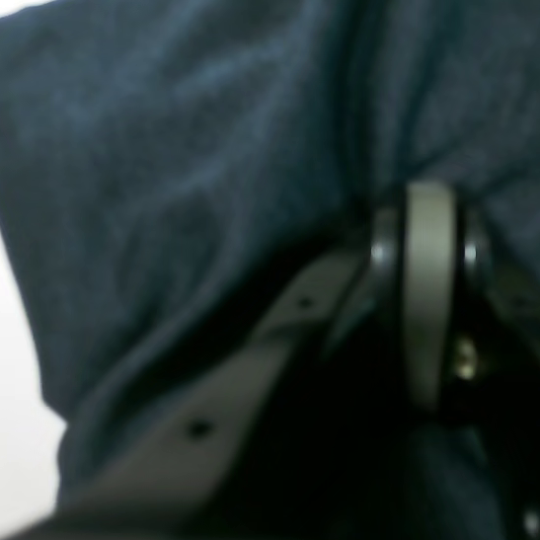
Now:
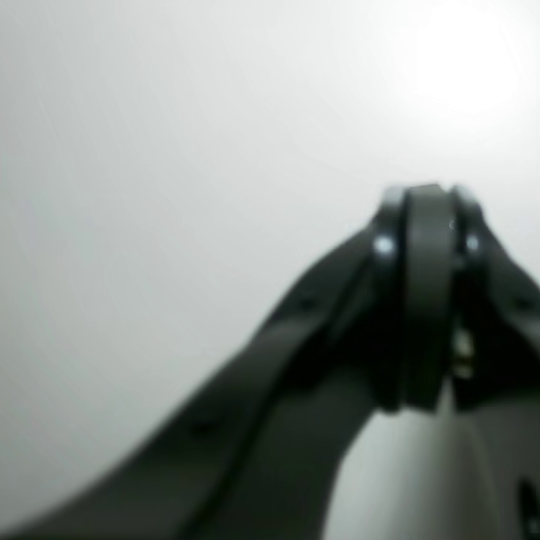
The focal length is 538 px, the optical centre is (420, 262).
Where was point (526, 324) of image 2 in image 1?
on the gripper
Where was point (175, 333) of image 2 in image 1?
out of view
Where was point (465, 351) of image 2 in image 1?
on the gripper
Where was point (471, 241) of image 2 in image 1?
on the gripper
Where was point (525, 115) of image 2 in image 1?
out of view
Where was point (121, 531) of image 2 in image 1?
on the gripper
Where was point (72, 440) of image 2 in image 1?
out of view
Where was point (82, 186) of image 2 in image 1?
out of view
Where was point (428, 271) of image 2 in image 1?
moved
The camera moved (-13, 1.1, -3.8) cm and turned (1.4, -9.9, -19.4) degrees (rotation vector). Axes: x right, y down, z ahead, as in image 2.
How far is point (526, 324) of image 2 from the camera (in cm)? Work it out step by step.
In image 1: it moves with the camera, so can't triangulate
Depth by eye ≈ 8.1 cm
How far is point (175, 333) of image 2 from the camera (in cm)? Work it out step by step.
In image 1: out of view, so can't triangulate
Depth by eye ≈ 18.9 cm
